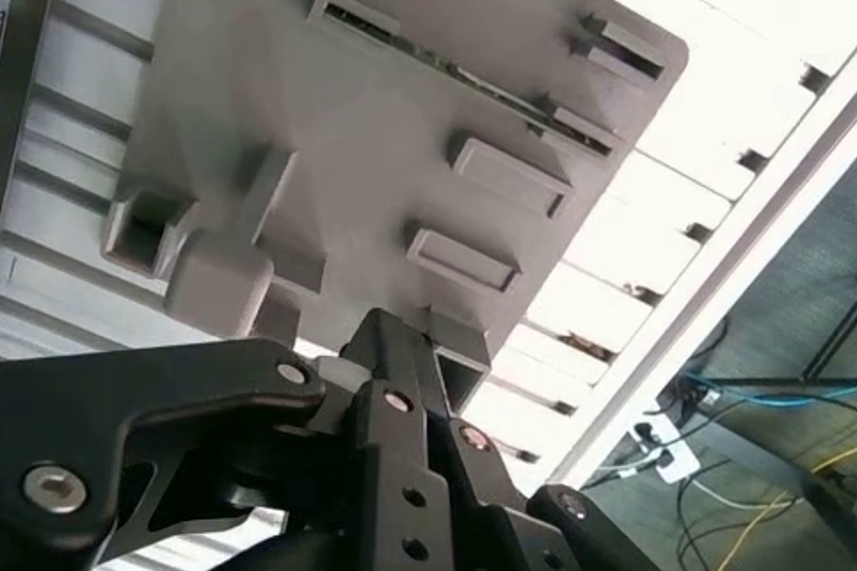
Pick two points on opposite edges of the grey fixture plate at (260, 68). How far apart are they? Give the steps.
Actual span ≈ 23.3 cm
Edges: (128, 146), (618, 162)
Span in pixels = √((618 − 128)² + (162 − 146)²) = 490 px
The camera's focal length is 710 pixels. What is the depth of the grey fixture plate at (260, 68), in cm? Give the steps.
Distance = focal length × actual span ÷ span in pixels = 710 × 23.3 ÷ 490 = 33.8 cm
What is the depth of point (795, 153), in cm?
33.2
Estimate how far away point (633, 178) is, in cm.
34.2
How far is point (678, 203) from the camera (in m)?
0.348
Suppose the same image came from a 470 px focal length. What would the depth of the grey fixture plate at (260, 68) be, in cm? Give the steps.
Distance = focal length × actual span ÷ span in pixels = 470 × 23.3 ÷ 490 = 22.3 cm
